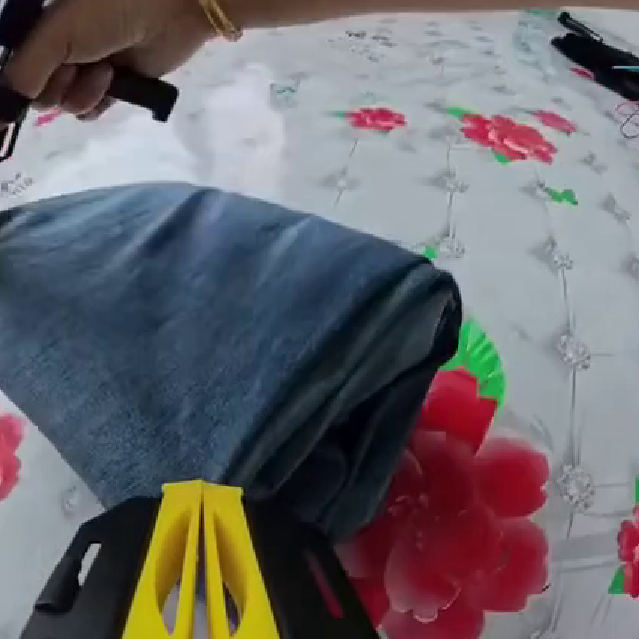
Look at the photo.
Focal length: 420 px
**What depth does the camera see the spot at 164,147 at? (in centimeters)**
54.6 centimeters.

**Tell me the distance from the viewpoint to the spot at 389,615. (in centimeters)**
I'd estimate 20.4 centimeters.

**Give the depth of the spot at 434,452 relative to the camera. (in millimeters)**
Approximately 271 millimeters.

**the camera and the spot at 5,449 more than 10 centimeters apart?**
Yep

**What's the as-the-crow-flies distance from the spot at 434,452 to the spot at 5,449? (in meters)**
Somewhere around 0.334 meters.

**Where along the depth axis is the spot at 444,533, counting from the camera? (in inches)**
Looks like 9.3 inches.

